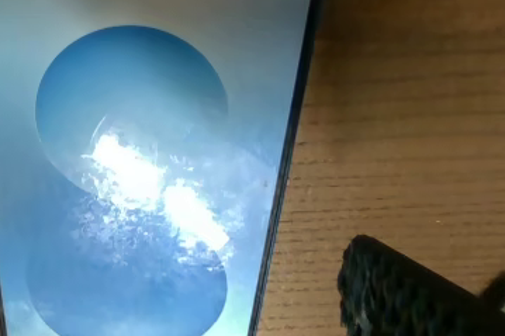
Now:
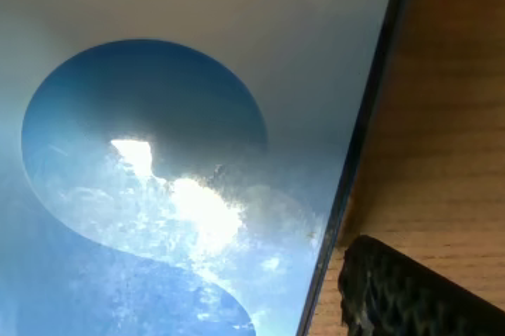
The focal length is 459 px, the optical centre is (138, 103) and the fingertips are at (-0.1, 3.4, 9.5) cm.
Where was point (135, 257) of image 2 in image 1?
[125, 207]
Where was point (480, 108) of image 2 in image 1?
[393, 82]
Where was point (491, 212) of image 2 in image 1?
[411, 169]
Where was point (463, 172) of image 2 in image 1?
[386, 135]
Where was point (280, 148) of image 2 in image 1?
[238, 110]
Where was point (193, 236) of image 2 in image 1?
[171, 188]
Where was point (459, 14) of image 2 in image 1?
[369, 8]
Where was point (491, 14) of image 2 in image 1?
[393, 8]
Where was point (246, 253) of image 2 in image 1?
[215, 202]
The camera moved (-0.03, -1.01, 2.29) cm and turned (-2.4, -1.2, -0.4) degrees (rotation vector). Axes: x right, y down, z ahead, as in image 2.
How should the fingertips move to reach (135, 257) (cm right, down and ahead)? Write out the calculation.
In image 1: (125, 207)
Lens distortion: small
Corrected for the turn = (125, 207) rotated by (2.4, 1.2, 0.4) degrees = (134, 187)
Disparity in y = 187 - 257 = -70 px
Pixels from centre = 187 - 103 = 84 px
Depth = (focal length * move down - pixels from centre * move ahead) / disparity = (459 * (-1.01) - 84 * 2.29) / (-70) = (-463.59 - 192.36) / (-70) = -655.95 / (-70) = 9.4 cm
Right of the camera = (x - centre x) * depth / focal length = (135 - 138) * 9.4 / 459 = -0.1 cm
Down from the camera = (y - centre y) * depth / focal length = (257 - 103) * 9.4 / 459 = 3.2 cm
Offset = (right, down, depth) - fingertips = (-0.1, 3.2, 9.4) - (-0.1, 3.4, 9.5) = (0.0, -0.2, -0.1) cm
Between the fingers? yes
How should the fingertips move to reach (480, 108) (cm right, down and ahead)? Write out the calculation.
In image 1: (393, 82)
Lens distortion: small
Corrected for the turn = (393, 82) rotated by (2.4, 1.2, 0.4) degrees = (407, 64)
Disparity in x = 407 - 480 = -73 px
Pixels from centre = 407 - 138 = 269 px
Depth = (focal length * move right - pixels from centre * move ahead) / disparity = (459 * (-0.03) - 269 * 2.29) / (-73) = (-13.77 - 616.01) / (-73) = -629.78 / (-73) = 8.6 cm
Right of the camera = (x - centre x) * depth / focal length = (480 - 138) * 8.6 / 459 = 6.4 cm
Down from the camera = (y - centre y) * depth / focal length = (108 - 103) * 8.6 / 459 = 0.1 cm
Offset = (right, down, depth) - fingertips = (6.4, 0.1, 8.6) - (-0.1, 3.4, 9.5) = (6.5, -3.3, -0.9) cm
Between the fingers? no
